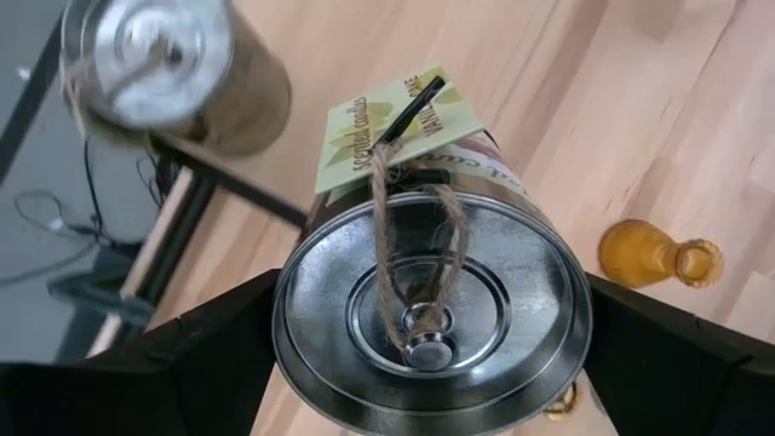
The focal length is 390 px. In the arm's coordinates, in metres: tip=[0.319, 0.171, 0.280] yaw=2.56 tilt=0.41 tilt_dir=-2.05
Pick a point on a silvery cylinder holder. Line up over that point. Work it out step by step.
Silvery cylinder holder: at (430, 304)
Spot straight below the gripper: (426, 290)
Offset right in the picture ~ 0.000 m
Offset up in the picture ~ 0.000 m
Picture right, in the arm's axes = (cos(yaw), sin(yaw)) = (cos(2.56), sin(2.56)) = (-0.836, 0.549)
Picture up, in the arm's axes = (-sin(yaw), cos(yaw)) = (-0.549, -0.836)
Move = offset right * picture right + offset up * picture up = 0.000 * (-0.836, 0.549) + 0.000 * (-0.549, -0.836) = (0.000, 0.000) m
Target = tip + move = (0.319, 0.171) + (0.000, 0.000) = (0.319, 0.171) m
Distance to move = sqrt(0.000**2 + 0.000**2) = 0.000 m
Lined up already (within 0.02 m)? 0.000 < 0.02, so yes
